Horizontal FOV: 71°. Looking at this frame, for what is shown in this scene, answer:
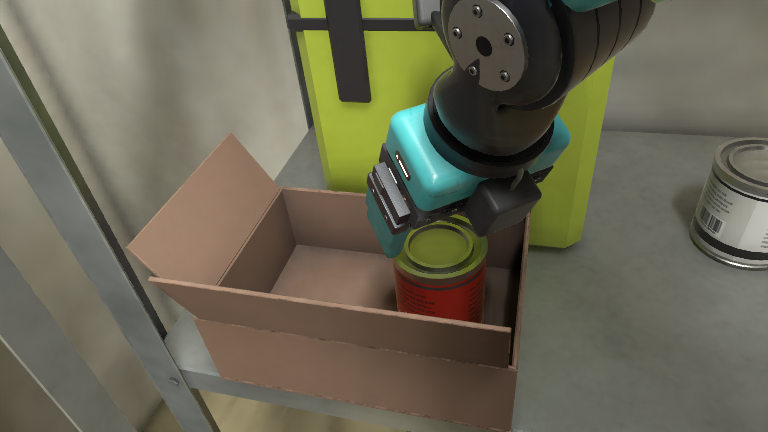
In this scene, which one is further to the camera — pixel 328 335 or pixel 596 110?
pixel 596 110

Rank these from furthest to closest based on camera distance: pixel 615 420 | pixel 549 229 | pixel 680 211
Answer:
pixel 680 211 → pixel 549 229 → pixel 615 420

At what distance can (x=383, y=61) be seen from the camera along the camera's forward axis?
0.45m

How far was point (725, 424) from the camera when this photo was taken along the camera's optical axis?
1.273 feet

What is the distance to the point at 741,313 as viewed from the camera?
18.15 inches

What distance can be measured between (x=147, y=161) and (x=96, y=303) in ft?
1.03

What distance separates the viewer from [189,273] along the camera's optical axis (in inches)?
16.29

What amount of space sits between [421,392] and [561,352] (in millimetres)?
133

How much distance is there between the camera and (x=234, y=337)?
1.340 feet

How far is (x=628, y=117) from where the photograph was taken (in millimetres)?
698

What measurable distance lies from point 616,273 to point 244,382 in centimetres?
35.1

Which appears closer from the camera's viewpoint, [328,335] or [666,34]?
[328,335]

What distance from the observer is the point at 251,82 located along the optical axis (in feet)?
2.67

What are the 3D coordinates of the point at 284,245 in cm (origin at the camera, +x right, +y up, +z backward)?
(-10.0, -3.0, -54.5)

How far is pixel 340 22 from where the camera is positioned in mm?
430

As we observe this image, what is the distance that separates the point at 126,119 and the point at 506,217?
825 millimetres

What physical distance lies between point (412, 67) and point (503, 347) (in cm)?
24.2

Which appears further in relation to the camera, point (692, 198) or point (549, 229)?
point (692, 198)

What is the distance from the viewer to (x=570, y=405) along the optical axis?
0.41 m

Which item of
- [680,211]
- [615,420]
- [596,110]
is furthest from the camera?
[680,211]

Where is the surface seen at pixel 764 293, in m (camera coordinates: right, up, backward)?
(0.335, -0.068, -0.475)

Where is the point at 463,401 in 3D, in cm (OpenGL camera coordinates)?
(5.7, -13.2, -38.4)

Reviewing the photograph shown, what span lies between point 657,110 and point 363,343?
527 millimetres
